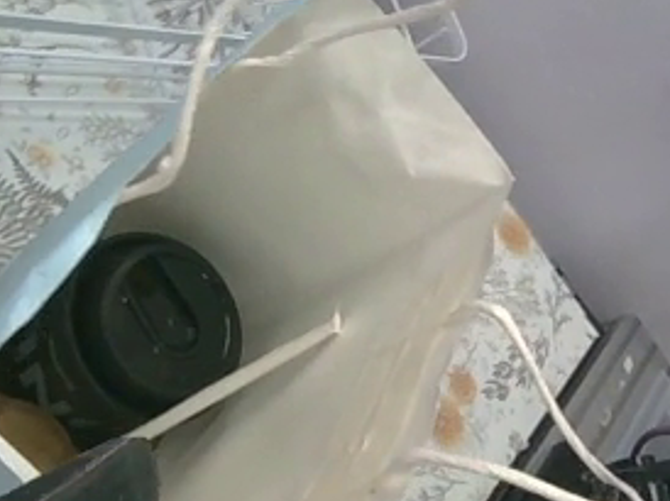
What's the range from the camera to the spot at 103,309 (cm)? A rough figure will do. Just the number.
41
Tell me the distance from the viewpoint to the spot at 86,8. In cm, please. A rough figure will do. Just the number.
64
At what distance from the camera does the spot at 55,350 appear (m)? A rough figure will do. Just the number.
0.41
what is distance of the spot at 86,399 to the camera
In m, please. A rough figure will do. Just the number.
0.42
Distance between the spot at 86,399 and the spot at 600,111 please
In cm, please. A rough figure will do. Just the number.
55
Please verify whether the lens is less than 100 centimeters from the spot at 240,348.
yes
